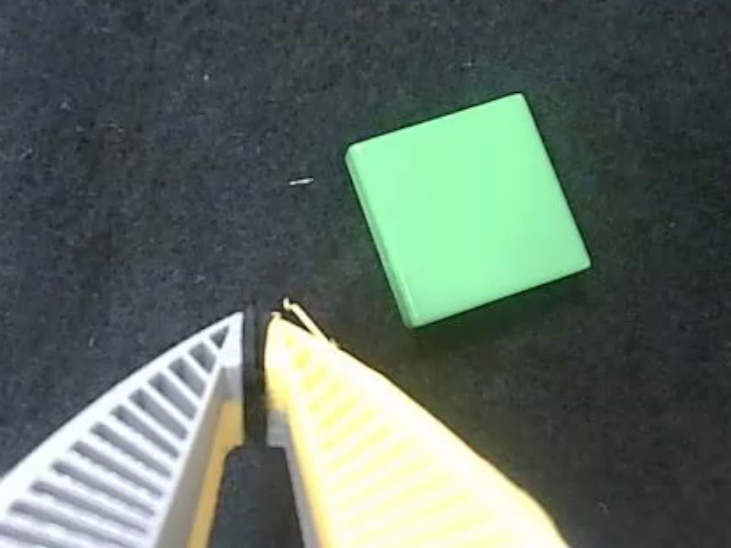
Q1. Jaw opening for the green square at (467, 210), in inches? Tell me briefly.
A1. The span of the green square at (467, 210) from edge to edge is 1.4 in.

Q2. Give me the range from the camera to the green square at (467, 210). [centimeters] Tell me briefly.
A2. The green square at (467, 210) has a depth from the camera of 14.5 cm.

